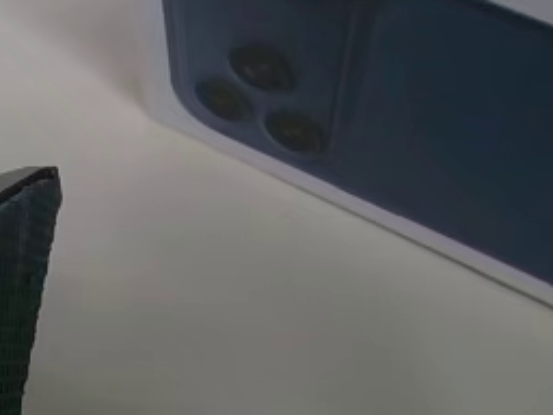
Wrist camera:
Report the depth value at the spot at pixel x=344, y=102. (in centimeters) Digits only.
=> 17.8
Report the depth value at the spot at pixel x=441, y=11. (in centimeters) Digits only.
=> 14.6
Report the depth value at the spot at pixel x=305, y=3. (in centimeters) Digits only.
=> 16.0
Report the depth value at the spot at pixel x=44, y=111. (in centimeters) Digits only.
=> 21.9
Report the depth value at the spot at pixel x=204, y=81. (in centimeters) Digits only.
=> 19.6
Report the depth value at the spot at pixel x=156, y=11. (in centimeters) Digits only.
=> 18.3
